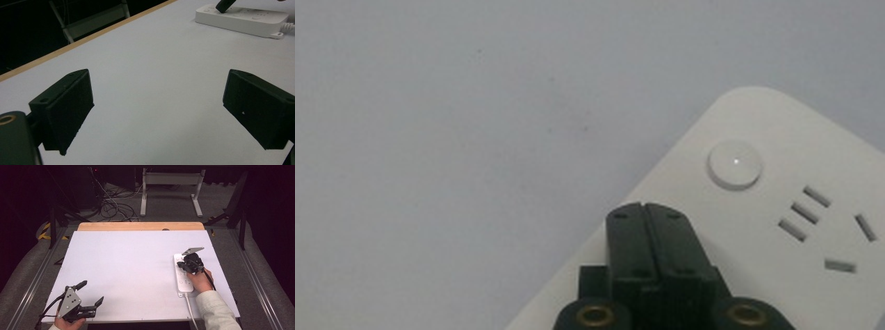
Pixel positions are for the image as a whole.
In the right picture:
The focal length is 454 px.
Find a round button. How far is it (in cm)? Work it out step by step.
Position in the image: (736, 163)
Opposite edges: (709, 165), (763, 165)
Span in pixels = 763 - 709 = 54 px
Real span ≈ 1.5 cm
Depth = focal length · real span / span in pixels = 454 · 1.5 / 54 = 12.6 cm
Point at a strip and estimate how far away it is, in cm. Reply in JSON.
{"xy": [817, 235], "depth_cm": 11.4}
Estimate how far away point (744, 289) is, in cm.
10.8
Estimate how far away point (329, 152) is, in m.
0.158
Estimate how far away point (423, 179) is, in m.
0.154
